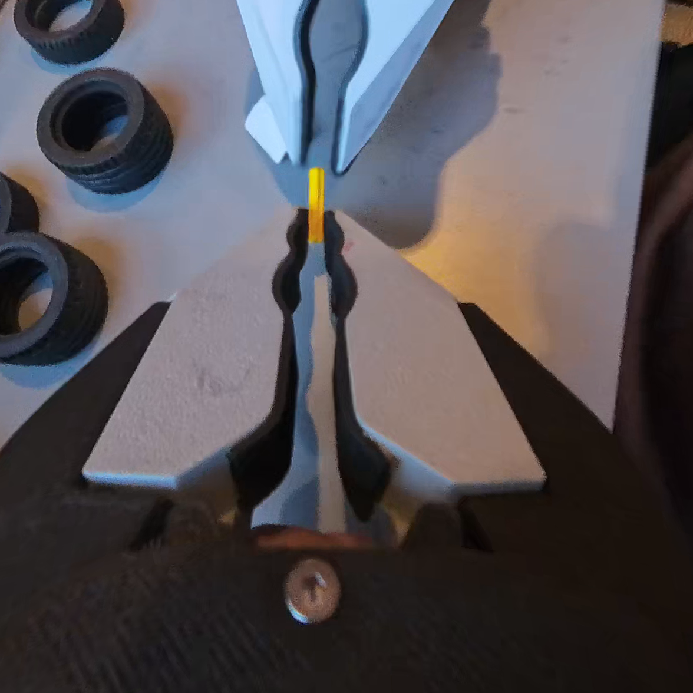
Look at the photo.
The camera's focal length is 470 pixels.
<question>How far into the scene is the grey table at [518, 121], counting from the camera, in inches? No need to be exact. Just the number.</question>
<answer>6</answer>
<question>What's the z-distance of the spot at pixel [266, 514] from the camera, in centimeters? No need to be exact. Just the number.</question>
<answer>15</answer>
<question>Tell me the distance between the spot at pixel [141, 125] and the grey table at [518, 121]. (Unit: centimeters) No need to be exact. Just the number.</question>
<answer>13</answer>
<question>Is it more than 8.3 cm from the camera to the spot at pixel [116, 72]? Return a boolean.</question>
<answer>True</answer>
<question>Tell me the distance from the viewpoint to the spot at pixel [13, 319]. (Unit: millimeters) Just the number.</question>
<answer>164</answer>
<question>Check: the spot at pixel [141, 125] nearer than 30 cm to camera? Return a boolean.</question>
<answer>True</answer>
